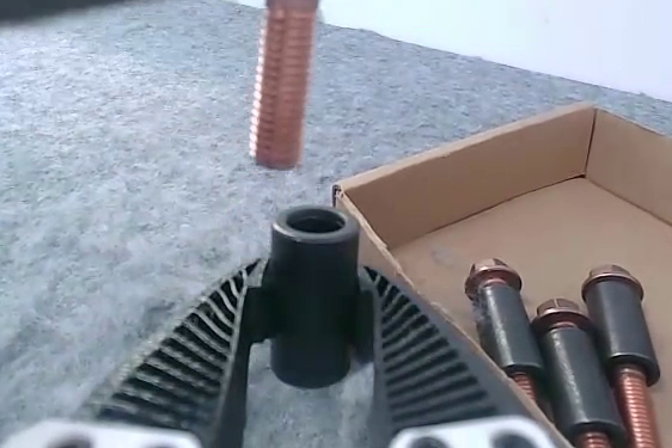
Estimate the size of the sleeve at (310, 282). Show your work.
Physical size ≈ 4.1 cm
Endpoints: (310, 206), (310, 387)
Size in pixels = 387 - 206 = 181 px
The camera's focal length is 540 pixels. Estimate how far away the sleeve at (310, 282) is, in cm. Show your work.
Depth = focal length × physical size / size in pixels = 540 × 4.1 / 181 = 12.2 cm
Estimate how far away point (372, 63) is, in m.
0.422
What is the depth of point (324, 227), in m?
0.129
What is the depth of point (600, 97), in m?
0.376
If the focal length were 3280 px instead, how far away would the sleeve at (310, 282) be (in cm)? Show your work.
Depth = focal length × physical size / size in pixels = 3280 × 4.1 / 181 = 74.3 cm
